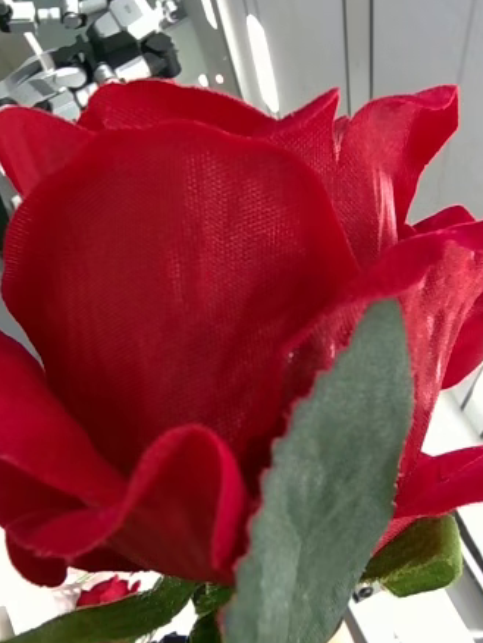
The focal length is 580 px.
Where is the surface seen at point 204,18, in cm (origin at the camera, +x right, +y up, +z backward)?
(-38.0, 309.6, -610.1)

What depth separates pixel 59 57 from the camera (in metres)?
2.583

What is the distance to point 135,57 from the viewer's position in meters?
2.602

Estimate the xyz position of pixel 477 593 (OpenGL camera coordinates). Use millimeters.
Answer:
(1989, -2295, -4701)

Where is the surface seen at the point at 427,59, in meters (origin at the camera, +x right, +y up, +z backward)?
(1.099, 1.545, -3.539)

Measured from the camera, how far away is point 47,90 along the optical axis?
2524 mm

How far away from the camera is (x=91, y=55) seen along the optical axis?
257.3cm

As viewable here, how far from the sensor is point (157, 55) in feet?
8.623

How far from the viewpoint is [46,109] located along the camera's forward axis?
254.8 cm

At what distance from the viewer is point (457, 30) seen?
3167 mm

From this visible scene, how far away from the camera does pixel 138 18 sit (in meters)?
2.533

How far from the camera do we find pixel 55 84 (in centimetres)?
252.4
